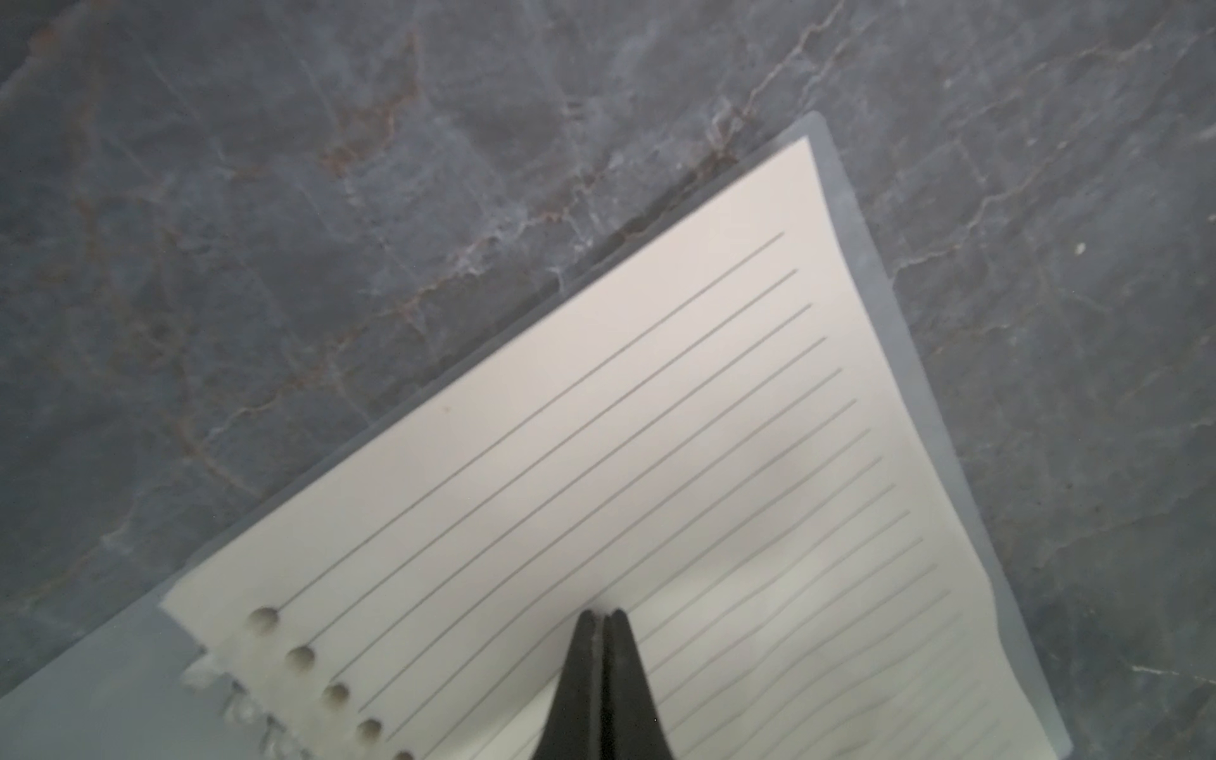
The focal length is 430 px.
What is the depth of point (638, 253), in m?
0.088
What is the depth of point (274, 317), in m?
0.077
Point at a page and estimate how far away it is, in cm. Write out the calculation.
Pixel: (677, 463)
Edges: (278, 718), (924, 451)
Apparent size = sqrt((924 - 278)^2 + (718 - 451)^2) = 699 px
True size: about 15.9 cm
Distance = focal length * true size / apparent size = 430 * 15.9 / 699 = 9.8 cm
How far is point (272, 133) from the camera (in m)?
0.073
